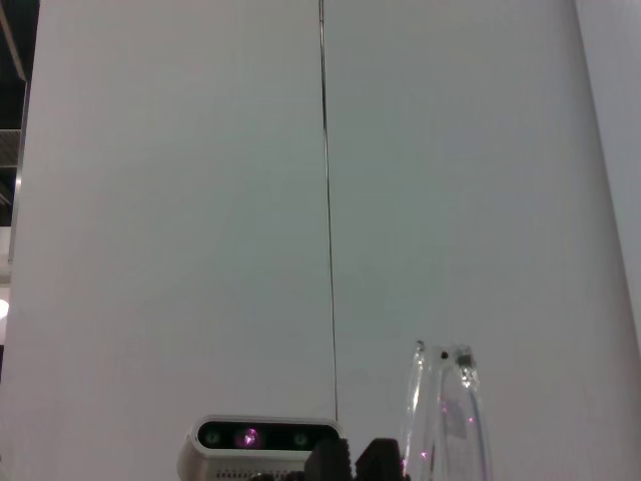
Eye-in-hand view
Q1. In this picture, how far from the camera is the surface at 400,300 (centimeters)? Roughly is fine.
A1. 71 cm

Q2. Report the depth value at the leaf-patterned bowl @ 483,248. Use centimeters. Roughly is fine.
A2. no leaf-patterned bowl in this image

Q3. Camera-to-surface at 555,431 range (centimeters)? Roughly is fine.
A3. 68 cm

